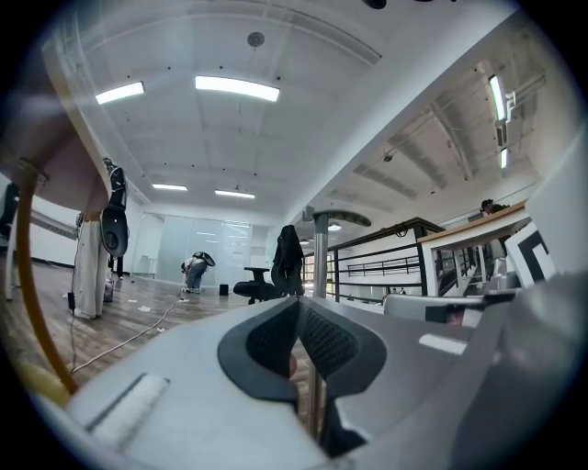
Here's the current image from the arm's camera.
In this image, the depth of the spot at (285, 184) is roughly 1308.2 cm.
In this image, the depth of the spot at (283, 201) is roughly 1464.0 cm.
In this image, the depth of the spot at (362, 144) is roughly 447.0 cm.
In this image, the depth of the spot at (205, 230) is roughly 1177.3 cm.
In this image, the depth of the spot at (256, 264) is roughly 1418.7 cm.
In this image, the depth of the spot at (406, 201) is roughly 1518.9 cm.
